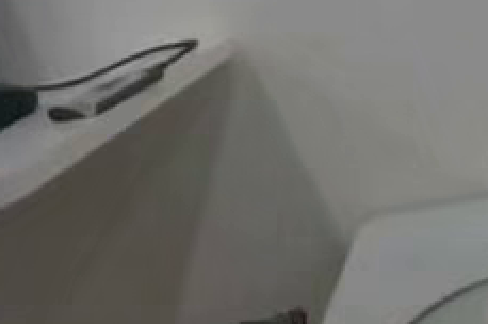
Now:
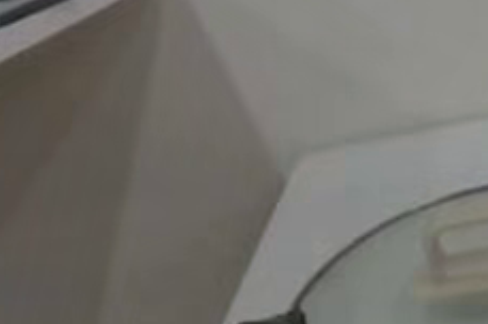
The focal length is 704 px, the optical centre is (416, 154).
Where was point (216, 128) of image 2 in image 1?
[282, 195]
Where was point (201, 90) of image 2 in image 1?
[269, 159]
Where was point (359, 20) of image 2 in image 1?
[422, 93]
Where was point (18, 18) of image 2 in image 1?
[112, 105]
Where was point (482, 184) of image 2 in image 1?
out of view
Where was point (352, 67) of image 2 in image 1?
[415, 137]
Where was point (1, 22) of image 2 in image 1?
[98, 110]
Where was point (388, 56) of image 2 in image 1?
[450, 127]
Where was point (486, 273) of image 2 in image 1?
out of view
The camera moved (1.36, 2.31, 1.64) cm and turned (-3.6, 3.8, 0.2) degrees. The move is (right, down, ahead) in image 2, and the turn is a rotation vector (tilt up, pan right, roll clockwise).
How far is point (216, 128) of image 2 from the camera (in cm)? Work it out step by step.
In image 1: (282, 195)
Lens distortion: small
Corrected for the turn = (282, 195) rotated by (3.6, -3.8, -0.2) degrees = (233, 152)
Parallax in y = 152 - 128 = 24 px
Pixels from centre = 152 - 154 = -2 px
Depth = (focal length * move down - pixels from centre * move ahead) / parallax = (704 * 2.31 - (-2) * 1.64) / 24 = (1626.24 - (-3.28)) / 24 = 1629.52 / 24 = 67.9 cm
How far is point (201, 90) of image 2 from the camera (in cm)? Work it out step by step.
In image 1: (269, 159)
Lens distortion: small
Corrected for the turn = (269, 159) rotated by (3.6, -3.8, -0.2) degrees = (219, 115)
Parallax in y = 115 - 90 = 25 px
Pixels from centre = 115 - 154 = -39 px
Depth = (focal length * move down - pixels from centre * move ahead) / parallax = (704 * 2.31 - (-39) * 1.64) / 25 = (1626.24 - (-63.96)) / 25 = 1690.2 / 25 = 67.6 cm
